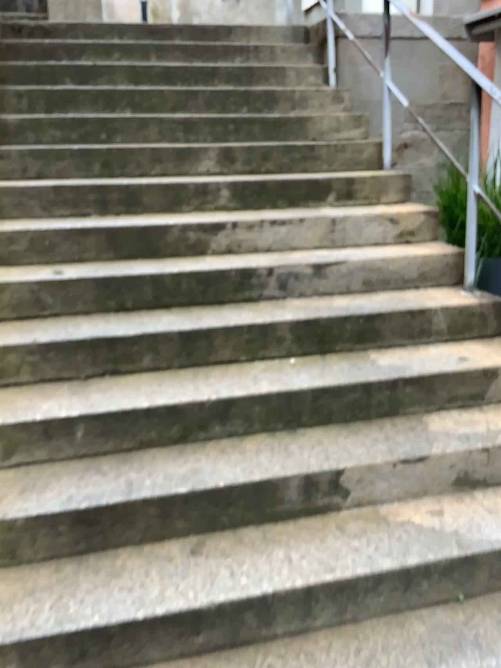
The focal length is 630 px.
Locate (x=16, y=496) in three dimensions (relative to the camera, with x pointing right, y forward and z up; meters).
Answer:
(-0.73, 2.00, -0.51)

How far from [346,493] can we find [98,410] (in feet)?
2.95

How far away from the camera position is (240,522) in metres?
2.07

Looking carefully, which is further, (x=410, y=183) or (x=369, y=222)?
(x=410, y=183)

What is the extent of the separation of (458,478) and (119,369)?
1300mm

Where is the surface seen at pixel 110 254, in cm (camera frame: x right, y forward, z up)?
(-64, 291, 36)

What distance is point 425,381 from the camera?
8.37 feet

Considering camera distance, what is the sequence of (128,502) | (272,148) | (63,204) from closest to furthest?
(128,502) → (63,204) → (272,148)

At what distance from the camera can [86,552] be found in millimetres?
1944

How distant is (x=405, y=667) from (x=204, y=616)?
0.56 meters

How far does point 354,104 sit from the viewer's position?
432 centimetres

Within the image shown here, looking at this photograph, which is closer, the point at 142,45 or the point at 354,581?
the point at 354,581

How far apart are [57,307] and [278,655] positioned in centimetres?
158

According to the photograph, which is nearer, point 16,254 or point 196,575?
point 196,575

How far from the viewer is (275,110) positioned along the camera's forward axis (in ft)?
13.4

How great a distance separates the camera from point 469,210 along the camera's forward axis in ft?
10.2

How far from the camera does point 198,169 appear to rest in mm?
3524

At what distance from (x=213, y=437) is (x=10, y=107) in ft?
8.64

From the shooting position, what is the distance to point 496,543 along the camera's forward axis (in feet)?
6.50

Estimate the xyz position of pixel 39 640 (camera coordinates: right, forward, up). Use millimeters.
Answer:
(-561, 1706, -817)

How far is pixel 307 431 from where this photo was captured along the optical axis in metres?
2.29

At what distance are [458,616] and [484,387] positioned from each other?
100cm

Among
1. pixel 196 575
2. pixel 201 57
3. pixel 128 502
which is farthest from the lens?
pixel 201 57
